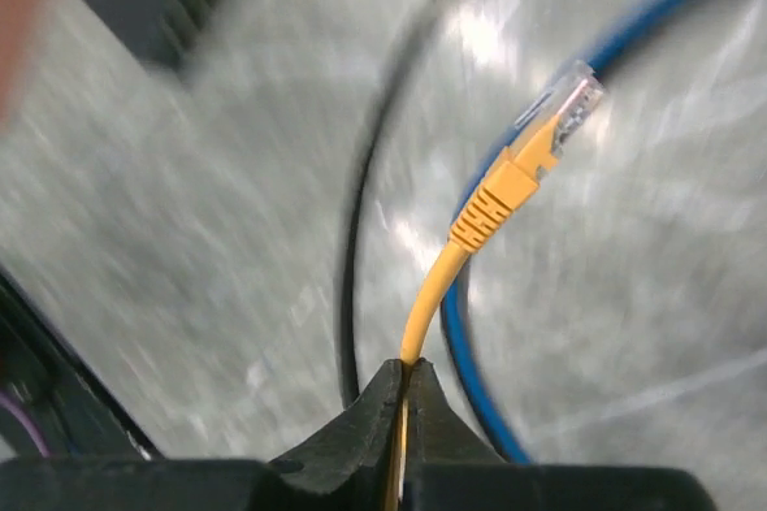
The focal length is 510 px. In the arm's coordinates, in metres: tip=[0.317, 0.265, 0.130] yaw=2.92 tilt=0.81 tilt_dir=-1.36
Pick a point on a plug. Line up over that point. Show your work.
Plug: at (553, 111)
Spot straight below the gripper: (512, 313)
Offset right in the picture ≈ 0.043 m
Offset up in the picture ≈ 0.066 m
Picture right, in the arm's axes = (cos(yaw), sin(yaw)) = (cos(2.92), sin(2.92)) = (-0.976, 0.220)
Picture up, in the arm's axes = (-sin(yaw), cos(yaw)) = (-0.220, -0.976)
Move = offset right × picture right + offset up × picture up = 0.043 × (-0.976, 0.220) + 0.066 × (-0.220, -0.976) = (-0.056, -0.055) m
Goal = tip + move = (0.317, 0.265) + (-0.056, -0.055) = (0.261, 0.210) m
Distance to move = √((-0.056)² + (-0.055)²) = 0.078 m
Lined up already (within 0.02 m)? 0.078 ≥ 0.02, so no
